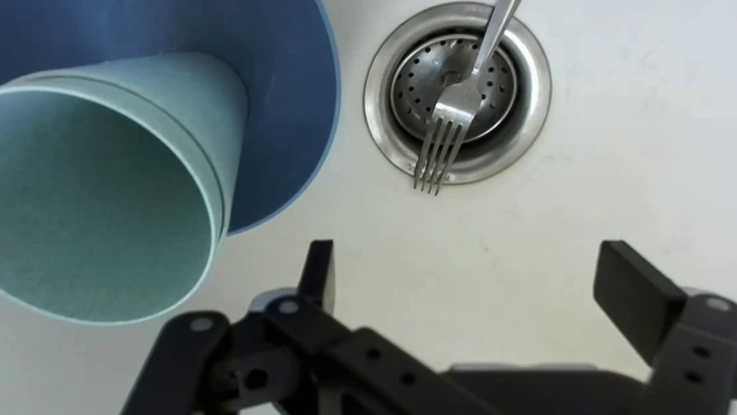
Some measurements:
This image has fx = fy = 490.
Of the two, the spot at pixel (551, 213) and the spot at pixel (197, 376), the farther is the spot at pixel (551, 213).
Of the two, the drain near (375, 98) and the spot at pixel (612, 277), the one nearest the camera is the spot at pixel (612, 277).
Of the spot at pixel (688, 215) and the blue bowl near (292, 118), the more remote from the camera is the spot at pixel (688, 215).
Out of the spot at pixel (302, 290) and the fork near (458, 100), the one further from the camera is the fork near (458, 100).
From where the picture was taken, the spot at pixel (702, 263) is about 0.328 m away.
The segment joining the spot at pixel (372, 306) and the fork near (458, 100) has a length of 0.169 m.
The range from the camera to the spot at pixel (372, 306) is 0.375 m.
